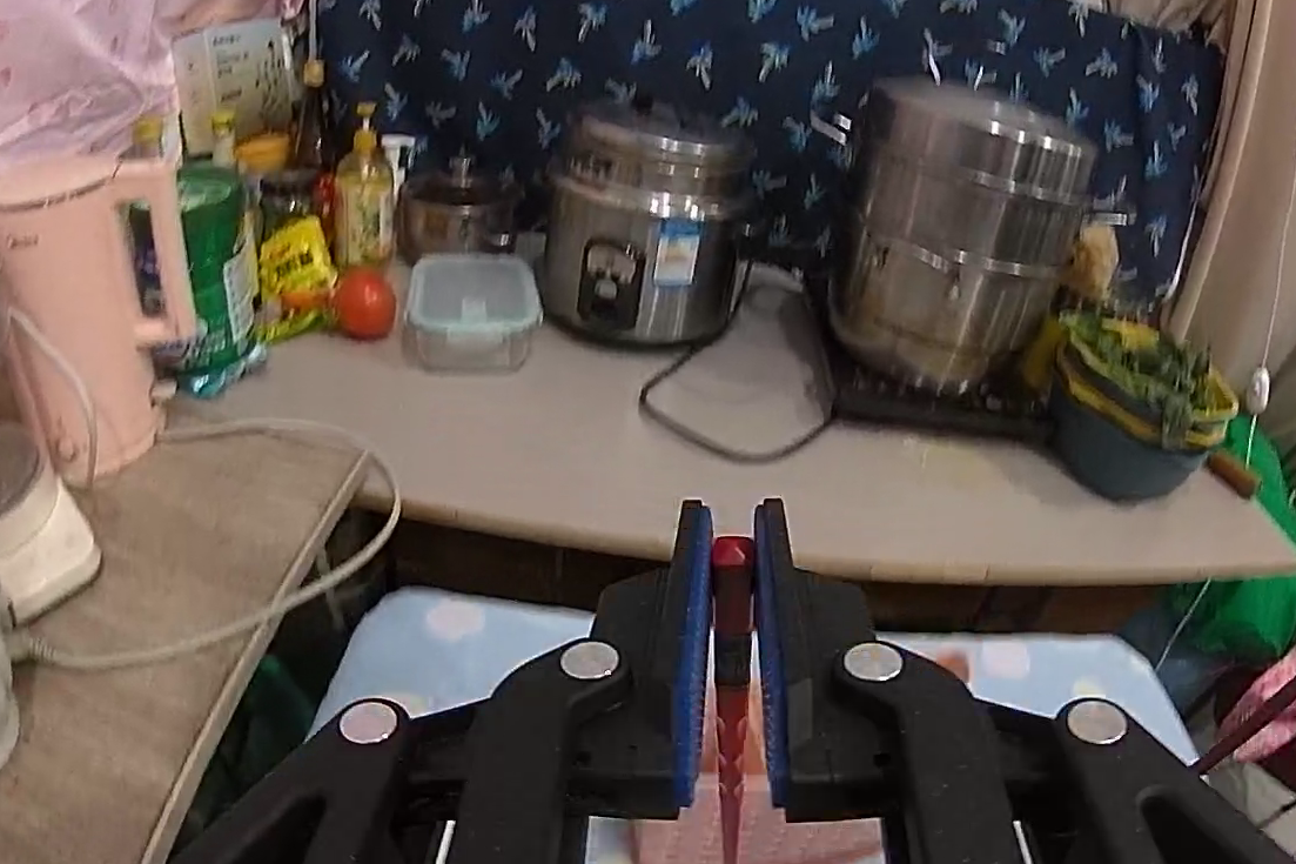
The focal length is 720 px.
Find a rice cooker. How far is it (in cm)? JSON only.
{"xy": [643, 246], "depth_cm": 77.9}
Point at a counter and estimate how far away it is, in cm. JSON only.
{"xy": [555, 440], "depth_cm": 67.2}
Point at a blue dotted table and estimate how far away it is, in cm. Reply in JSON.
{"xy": [449, 651], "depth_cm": 47.1}
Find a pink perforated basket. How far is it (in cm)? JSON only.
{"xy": [684, 857], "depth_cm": 32.4}
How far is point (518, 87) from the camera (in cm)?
100.1
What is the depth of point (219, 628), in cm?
35.3
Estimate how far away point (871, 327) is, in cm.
79.4
